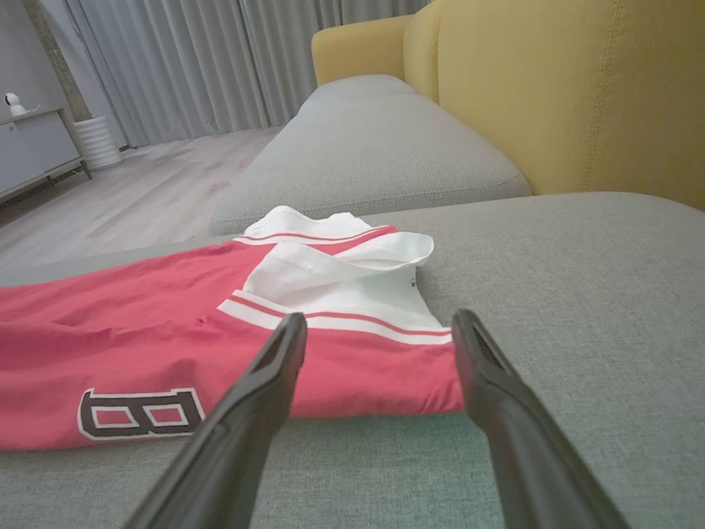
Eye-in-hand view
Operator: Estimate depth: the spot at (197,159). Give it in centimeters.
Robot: about 275.7 cm
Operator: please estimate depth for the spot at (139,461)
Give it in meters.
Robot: about 0.176 m
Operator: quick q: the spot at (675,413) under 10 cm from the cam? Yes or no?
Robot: no
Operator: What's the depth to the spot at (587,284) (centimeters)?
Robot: about 24.1 cm
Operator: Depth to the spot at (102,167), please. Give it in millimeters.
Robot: about 2978 mm
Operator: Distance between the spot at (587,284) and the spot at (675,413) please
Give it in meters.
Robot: about 0.105 m
